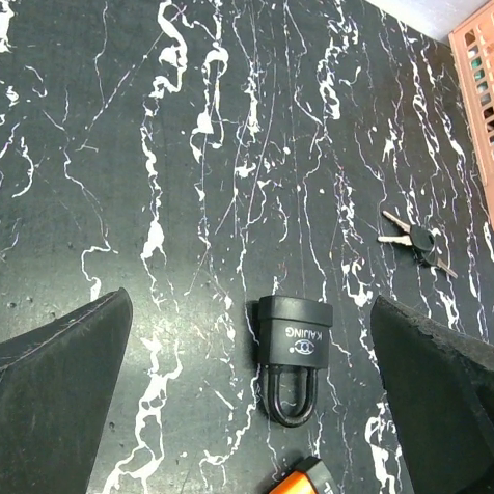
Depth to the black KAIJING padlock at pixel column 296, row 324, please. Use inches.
Approximately 11.2 in
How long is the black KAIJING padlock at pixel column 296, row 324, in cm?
Approximately 8.8 cm
